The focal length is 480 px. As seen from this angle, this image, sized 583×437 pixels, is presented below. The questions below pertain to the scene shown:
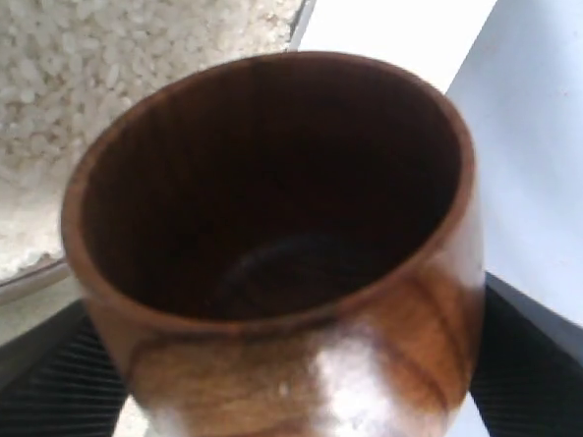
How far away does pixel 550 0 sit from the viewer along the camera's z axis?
516mm

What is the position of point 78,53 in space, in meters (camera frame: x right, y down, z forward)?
(-0.056, -0.043, 0.127)

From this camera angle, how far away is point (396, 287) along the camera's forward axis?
63mm

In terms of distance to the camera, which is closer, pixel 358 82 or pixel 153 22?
pixel 358 82

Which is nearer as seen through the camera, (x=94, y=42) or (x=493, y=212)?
(x=94, y=42)

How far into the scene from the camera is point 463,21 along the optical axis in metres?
0.37

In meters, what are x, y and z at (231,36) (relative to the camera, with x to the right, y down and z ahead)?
(-0.020, -0.060, 0.158)

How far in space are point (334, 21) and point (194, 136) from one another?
0.17m

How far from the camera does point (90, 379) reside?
0.09 meters

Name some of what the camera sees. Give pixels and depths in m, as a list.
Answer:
- wooden cup (273, 247): 0.130 m

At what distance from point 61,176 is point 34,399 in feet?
0.26

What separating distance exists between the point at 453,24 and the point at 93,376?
1.160ft

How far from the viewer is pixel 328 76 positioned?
0.336 feet

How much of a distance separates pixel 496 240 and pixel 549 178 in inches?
3.52

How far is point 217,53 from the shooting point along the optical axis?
15.7cm

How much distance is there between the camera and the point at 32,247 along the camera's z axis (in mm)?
139

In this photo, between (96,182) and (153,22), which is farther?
(153,22)

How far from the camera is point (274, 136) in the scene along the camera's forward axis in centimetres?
11.3
